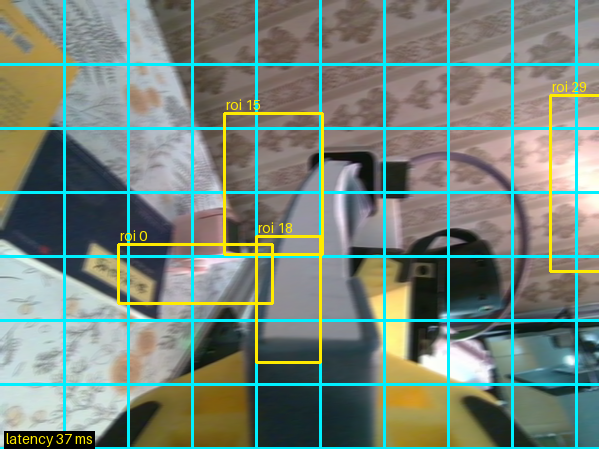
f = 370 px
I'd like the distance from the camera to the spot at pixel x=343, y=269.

6.6 centimeters

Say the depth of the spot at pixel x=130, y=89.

46.1 centimeters

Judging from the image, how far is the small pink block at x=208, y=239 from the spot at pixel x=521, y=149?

53.5 centimeters

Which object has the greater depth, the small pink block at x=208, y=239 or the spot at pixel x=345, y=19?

The spot at pixel x=345, y=19

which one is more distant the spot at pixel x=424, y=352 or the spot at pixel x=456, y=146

The spot at pixel x=456, y=146

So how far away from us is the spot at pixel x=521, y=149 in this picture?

61.3 centimeters

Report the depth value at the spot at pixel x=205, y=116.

67.6 centimeters

